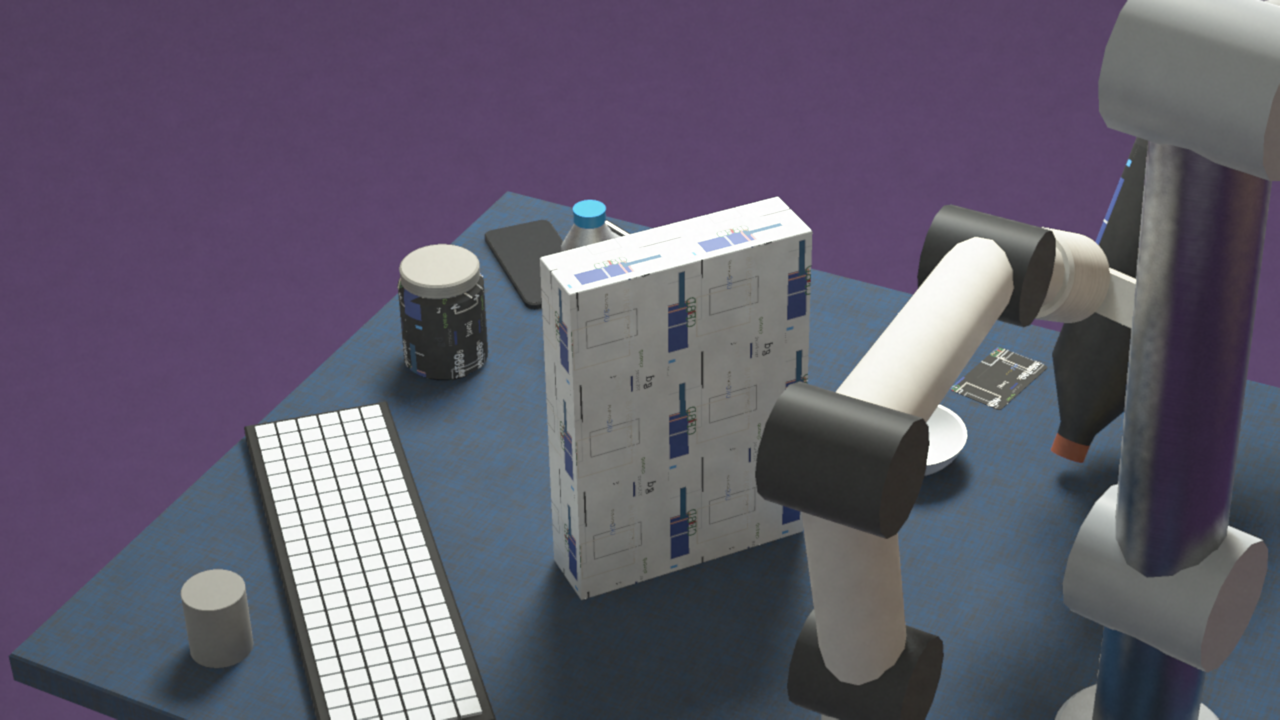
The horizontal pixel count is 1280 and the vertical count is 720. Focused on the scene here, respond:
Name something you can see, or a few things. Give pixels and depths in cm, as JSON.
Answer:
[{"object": "jar", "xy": [442, 312], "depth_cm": 212.3}, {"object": "cylinder", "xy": [217, 618], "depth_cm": 182.7}]

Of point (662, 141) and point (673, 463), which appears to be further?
point (662, 141)

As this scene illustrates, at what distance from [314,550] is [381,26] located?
2.785 meters

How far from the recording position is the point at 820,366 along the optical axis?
2183 mm

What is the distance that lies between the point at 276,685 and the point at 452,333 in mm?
425

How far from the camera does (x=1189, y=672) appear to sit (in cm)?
164.9

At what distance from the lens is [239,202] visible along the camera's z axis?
4060 mm

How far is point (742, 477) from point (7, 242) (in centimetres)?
236.3

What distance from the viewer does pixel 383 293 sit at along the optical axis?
381.7 cm

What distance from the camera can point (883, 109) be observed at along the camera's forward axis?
4.295 meters

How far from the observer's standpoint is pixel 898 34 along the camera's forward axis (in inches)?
178.68

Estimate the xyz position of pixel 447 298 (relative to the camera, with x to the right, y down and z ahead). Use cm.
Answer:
(-17.4, -5.5, 212.2)

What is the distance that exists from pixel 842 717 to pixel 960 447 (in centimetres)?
48.2

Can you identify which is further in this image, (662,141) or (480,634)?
(662,141)

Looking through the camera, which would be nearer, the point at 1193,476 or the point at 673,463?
the point at 1193,476

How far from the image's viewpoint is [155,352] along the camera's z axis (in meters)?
3.688

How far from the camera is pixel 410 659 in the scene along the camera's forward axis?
6.035 feet

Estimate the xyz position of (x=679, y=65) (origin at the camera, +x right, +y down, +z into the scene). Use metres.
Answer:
(0.075, -0.557, 4.448)
